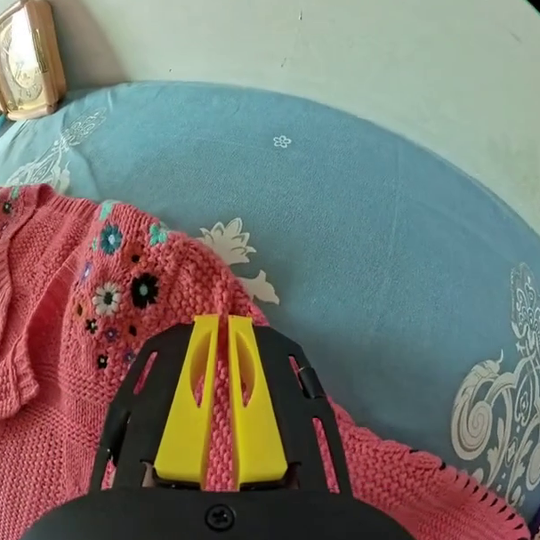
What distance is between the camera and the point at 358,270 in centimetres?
22.3

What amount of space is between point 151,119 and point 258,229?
0.910ft

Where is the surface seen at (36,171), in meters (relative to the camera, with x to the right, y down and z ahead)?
(-0.394, -0.206, 0.302)

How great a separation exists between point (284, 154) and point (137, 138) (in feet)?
0.699

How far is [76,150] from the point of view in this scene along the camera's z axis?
31.2 centimetres

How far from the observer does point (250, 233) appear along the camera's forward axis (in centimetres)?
23.6

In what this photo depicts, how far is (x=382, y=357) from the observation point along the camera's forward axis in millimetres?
191

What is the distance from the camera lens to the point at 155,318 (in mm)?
164

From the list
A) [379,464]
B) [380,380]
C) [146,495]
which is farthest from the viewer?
[380,380]

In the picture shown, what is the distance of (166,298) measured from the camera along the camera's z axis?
0.167 m

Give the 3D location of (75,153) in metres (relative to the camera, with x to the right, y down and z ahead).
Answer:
(-0.299, -0.212, 0.308)

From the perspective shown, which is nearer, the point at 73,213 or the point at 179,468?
the point at 179,468

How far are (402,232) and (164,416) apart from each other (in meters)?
0.263

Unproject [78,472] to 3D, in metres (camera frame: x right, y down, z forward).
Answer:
(-0.153, 0.162, 0.115)

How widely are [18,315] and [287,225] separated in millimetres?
309

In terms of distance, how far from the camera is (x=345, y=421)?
0.157 m

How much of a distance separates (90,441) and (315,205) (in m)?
0.299

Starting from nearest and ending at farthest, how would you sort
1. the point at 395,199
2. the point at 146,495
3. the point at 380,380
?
the point at 146,495
the point at 380,380
the point at 395,199

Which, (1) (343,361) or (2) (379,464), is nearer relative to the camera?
(2) (379,464)

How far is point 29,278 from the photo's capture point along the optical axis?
20.1 cm

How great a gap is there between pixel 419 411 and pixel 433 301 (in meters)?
0.101

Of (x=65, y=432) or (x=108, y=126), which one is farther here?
(x=108, y=126)

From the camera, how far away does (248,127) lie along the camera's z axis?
30.9 cm
